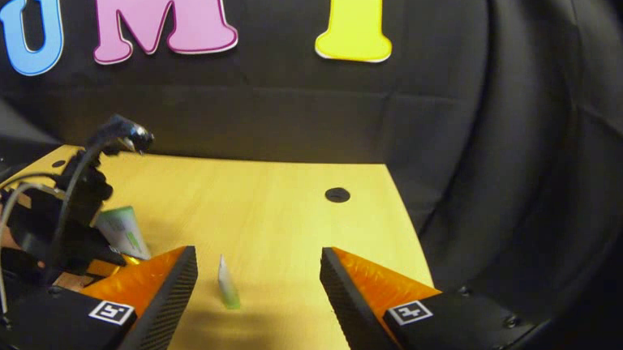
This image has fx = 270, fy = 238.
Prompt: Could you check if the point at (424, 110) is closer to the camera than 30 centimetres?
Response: no

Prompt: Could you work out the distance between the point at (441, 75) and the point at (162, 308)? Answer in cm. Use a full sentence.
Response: As the crow flies, the point at (441, 75) to the point at (162, 308) is 65.3 centimetres.

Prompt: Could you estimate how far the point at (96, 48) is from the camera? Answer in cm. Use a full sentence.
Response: The image puts the point at (96, 48) at a depth of 36.5 centimetres.

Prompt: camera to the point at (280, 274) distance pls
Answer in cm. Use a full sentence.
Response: The camera depth at the point at (280, 274) is 36.6 centimetres.

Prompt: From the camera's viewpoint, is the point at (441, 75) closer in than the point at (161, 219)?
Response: no

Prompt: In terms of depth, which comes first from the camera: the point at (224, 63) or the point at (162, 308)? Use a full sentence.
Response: In this photo, of the point at (224, 63) and the point at (162, 308), the one closer to the camera is the point at (162, 308).

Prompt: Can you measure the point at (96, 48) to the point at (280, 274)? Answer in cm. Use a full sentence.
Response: The estimated distance from the point at (280, 274) to the point at (96, 48) is 65.4 centimetres.

